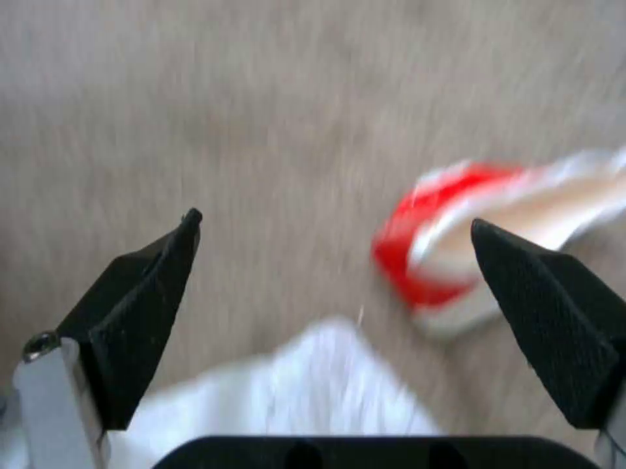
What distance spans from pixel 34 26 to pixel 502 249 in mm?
384

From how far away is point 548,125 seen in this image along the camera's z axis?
0.889 ft

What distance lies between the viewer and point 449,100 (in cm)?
27.3

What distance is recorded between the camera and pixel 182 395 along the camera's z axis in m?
0.171

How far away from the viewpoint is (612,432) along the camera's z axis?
0.067 meters

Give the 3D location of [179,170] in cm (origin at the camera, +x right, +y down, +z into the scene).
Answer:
(-9.8, -3.5, 23.0)

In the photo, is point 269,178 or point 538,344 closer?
point 538,344

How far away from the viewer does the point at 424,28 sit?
1.007ft

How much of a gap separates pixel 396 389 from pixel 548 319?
0.363 ft

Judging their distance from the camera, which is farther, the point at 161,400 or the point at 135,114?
the point at 135,114

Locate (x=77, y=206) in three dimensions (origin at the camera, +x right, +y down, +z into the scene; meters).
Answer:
(-0.162, -0.015, 0.214)

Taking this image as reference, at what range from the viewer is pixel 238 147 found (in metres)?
0.240

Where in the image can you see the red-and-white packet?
[437, 260]

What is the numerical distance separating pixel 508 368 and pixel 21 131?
0.361 m

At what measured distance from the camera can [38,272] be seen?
19.5 centimetres

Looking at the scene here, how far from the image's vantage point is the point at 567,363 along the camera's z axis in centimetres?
7.7

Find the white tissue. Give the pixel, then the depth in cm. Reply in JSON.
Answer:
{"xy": [313, 390], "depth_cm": 17.7}

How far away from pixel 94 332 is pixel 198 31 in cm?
26.9
